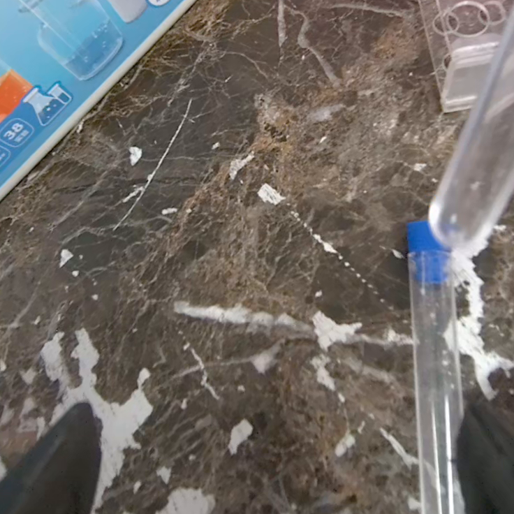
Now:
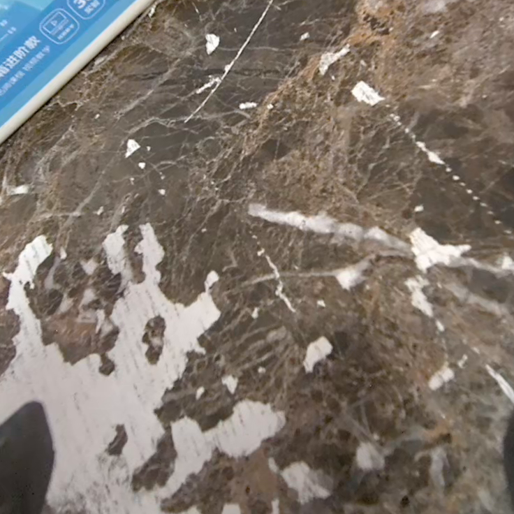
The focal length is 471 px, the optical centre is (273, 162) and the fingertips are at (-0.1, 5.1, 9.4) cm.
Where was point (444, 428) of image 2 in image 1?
[350, 490]
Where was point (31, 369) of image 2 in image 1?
out of view
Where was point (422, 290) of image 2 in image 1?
[325, 366]
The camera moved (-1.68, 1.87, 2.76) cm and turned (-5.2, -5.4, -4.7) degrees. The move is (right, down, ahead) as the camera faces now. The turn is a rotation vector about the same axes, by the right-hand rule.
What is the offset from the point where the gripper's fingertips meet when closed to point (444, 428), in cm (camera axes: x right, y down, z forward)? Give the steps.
Match in image 1: (350, 490)
Lens distortion: small
Without the rotation = (350, 490) rotated by (5.2, 5.4, 4.7) degrees = (366, 442)
Disparity in x = 366 - 444 = -78 px
Pixels from centre = 366 - 273 = 93 px
Depth = (focal length * move right - pixels from centre * move ahead) / disparity = (471 * (-1.68) - 93 * 2.76) / (-78) = (-791.28 - 256.68) / (-78) = -1047.96 / (-78) = 13.4 cm
Right of the camera ~ 4.9 cm
Down from the camera ~ 7.1 cm
Offset = (right, down, depth) - fingertips = (4.9, 7.1, 13.4) - (-0.1, 5.1, 9.4) = (5.0, 2.0, 4.0) cm
Would closing now pinch that exact spot? no
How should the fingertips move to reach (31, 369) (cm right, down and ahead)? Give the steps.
Match in image 1: out of view, so can't triangulate
Estimated depth ~ 17.7 cm
Right of the camera ~ -9.1 cm
Down from the camera ~ 7.3 cm
Offset = (right, down, depth) - fingertips = (-9.1, 7.3, 17.7) - (-0.1, 5.1, 9.4) = (-9.0, 2.2, 8.3) cm
Would closing now pinch that exact spot? no
